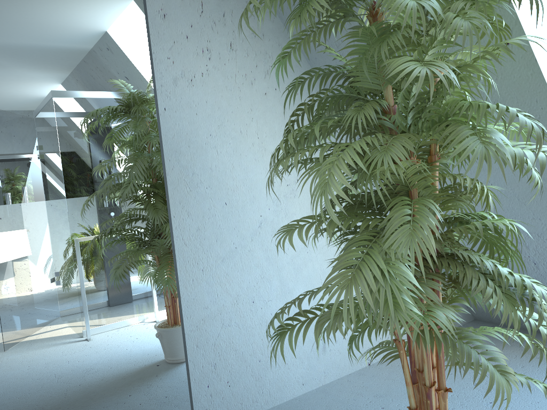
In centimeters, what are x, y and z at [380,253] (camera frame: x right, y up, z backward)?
(27, -13, -121)

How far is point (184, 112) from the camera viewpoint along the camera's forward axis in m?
2.21

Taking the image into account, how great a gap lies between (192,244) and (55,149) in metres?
0.71

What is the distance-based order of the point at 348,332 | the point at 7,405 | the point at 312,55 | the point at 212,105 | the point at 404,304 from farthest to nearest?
the point at 348,332, the point at 312,55, the point at 212,105, the point at 7,405, the point at 404,304

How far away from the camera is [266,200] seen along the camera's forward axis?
245 cm

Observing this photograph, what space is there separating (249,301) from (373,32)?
1.50 meters

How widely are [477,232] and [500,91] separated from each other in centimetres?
89

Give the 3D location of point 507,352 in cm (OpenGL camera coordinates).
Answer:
(140, -88, -283)

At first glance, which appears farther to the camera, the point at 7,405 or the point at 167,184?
the point at 167,184

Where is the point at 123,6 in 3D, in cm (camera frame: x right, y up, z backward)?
(-65, 87, -207)

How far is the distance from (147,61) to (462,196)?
4.76 ft

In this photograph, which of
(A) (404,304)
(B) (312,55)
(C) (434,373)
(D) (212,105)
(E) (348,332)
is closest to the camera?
(A) (404,304)

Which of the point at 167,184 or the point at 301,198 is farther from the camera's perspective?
the point at 301,198

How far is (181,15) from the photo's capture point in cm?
221

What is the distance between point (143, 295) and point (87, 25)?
1175 mm

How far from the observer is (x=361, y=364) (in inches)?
111

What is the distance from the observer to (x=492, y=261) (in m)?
1.37

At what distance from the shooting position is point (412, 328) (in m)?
1.56

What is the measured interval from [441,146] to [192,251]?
4.00ft

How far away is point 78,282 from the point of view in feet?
6.38

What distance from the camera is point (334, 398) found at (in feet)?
8.13

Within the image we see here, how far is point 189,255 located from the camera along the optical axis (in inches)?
86.9

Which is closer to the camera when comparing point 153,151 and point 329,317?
point 329,317
